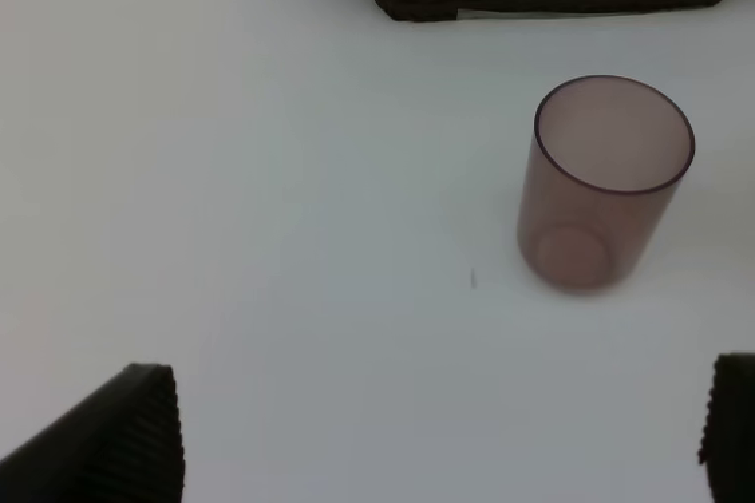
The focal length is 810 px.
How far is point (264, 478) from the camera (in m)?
0.348
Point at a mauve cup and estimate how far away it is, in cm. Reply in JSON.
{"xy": [615, 145], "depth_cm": 39.0}
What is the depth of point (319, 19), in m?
0.528
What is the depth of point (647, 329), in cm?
39.9
